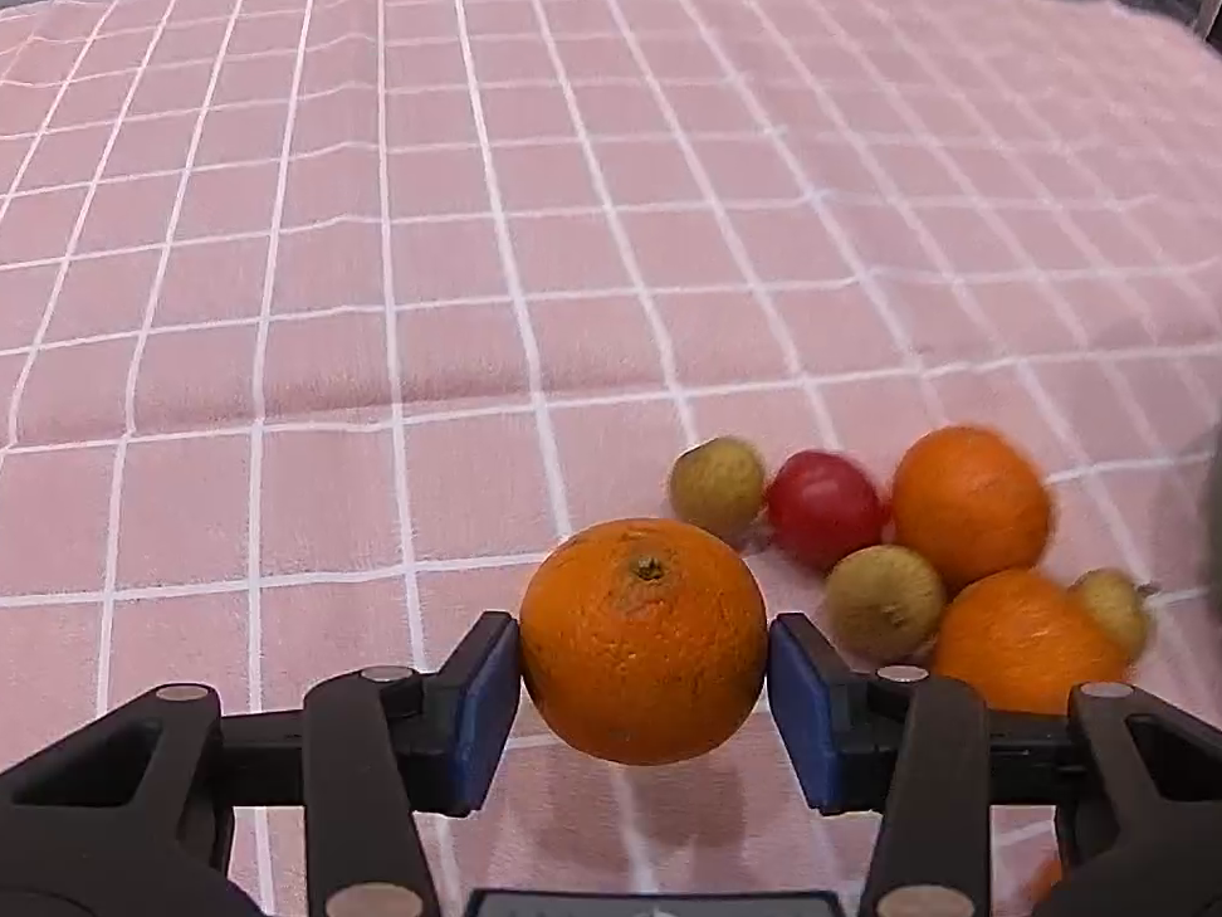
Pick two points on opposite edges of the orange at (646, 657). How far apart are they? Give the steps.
Physical span ≈ 3.9 cm
Edge pixels: (635, 520), (655, 765)
Span in the image = √((655 − 635)² + (765 − 520)²) = 246 px
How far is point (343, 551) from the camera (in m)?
0.218
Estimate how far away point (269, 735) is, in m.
0.093
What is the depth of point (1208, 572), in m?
0.244
